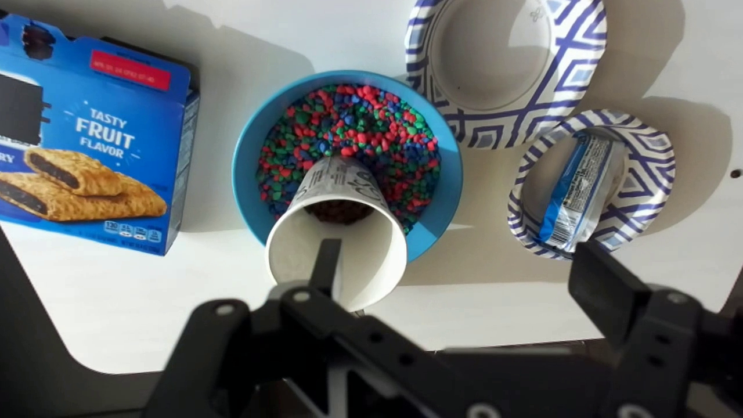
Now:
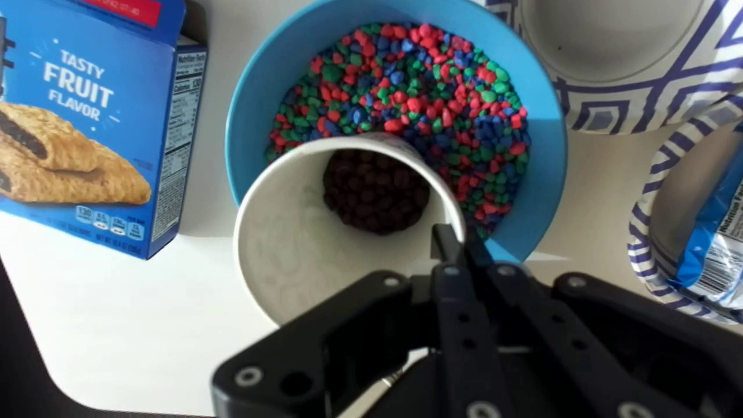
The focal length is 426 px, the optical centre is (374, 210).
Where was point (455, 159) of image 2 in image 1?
[392, 171]
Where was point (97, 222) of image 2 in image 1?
[122, 231]
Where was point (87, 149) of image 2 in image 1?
[113, 179]
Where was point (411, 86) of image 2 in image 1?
[359, 125]
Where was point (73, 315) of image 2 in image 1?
[89, 303]
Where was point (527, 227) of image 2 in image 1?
[441, 214]
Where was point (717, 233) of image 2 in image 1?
[562, 206]
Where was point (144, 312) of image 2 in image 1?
[152, 294]
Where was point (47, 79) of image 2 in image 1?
[79, 129]
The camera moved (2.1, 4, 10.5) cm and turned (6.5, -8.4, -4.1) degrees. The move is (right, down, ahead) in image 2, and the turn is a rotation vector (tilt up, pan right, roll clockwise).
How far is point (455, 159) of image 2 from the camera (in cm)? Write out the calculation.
In image 1: (392, 171)
Lens distortion: small
With the camera's turn undone = (392, 171) rotated by (-6.5, 8.4, 4.1) degrees = (456, 223)
Disparity in y = 223 - 159 = 64 px
Pixels from centre = 223 - 210 = 13 px
Depth = (focal length * move down - pixels from centre * move ahead) / disparity = (426 * 4 - 13 * 10.5) / 64 = (1704 - 136.5) / 64 = 1567.5 / 64 = 24.5 cm
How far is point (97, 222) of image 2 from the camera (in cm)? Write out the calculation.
In image 1: (122, 231)
Lens distortion: small
With the camera's turn undone = (122, 231) rotated by (-6.5, 8.4, 4.1) degrees = (196, 262)
Disparity in x = 196 - 97 = 99 px
Pixels from centre = 196 - 374 = -178 px
Depth = (focal length * move right - pixels from centre * move ahead) / disparity = (426 * 2.1 - (-178) * 10.5) / 99 = (894.6 - (-1869)) / 99 = 2763.6 / 99 = 27.9 cm
